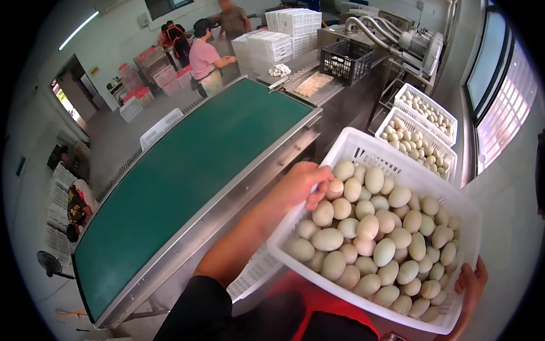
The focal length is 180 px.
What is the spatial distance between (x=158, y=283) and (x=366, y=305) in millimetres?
1154

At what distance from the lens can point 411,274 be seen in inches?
9.14

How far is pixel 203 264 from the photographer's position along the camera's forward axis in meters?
0.32

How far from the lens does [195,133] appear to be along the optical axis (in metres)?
1.14

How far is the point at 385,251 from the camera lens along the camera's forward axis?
273 millimetres

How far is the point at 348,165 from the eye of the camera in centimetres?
38.6

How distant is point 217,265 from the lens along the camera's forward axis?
1.005 feet

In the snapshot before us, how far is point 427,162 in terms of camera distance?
66.0 cm

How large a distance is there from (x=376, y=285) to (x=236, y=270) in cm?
29.0

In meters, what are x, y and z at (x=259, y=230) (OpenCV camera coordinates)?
(-0.024, 0.105, 0.305)

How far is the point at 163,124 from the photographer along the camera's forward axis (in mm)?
1420

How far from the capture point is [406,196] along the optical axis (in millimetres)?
326

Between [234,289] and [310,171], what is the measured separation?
1194 mm

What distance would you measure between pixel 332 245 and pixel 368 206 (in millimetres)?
121

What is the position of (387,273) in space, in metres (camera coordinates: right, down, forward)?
(0.228, 0.205, 0.260)

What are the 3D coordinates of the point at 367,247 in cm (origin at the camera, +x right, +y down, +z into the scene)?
(18.8, 15.2, 29.6)
